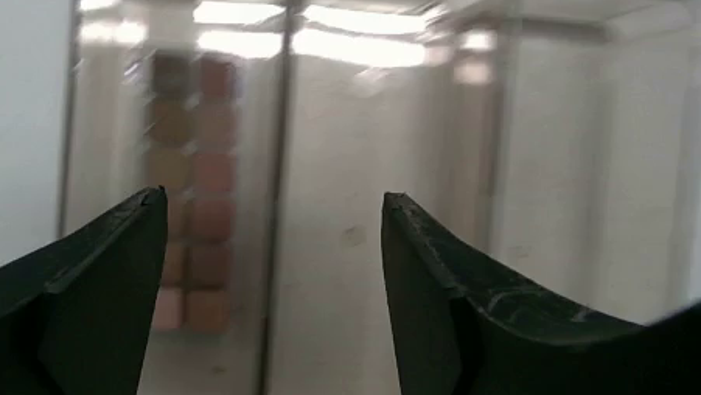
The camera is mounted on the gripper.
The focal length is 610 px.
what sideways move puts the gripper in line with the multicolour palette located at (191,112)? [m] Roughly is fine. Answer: left by 0.04 metres
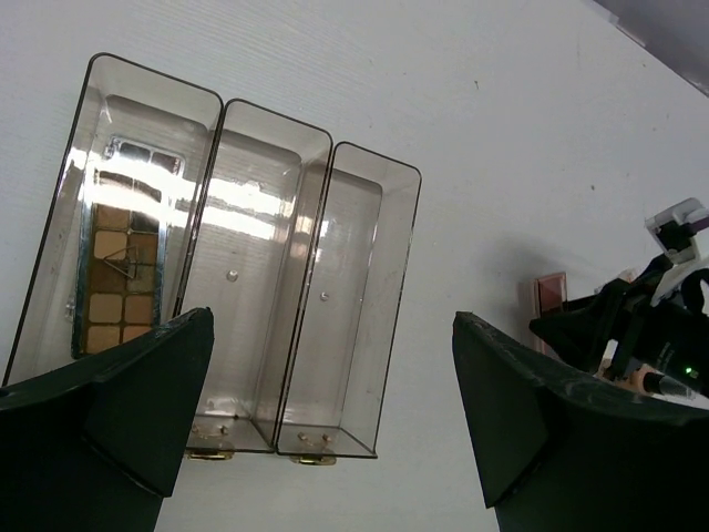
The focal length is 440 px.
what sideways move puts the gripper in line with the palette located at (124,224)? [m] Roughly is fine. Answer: left by 0.15 metres
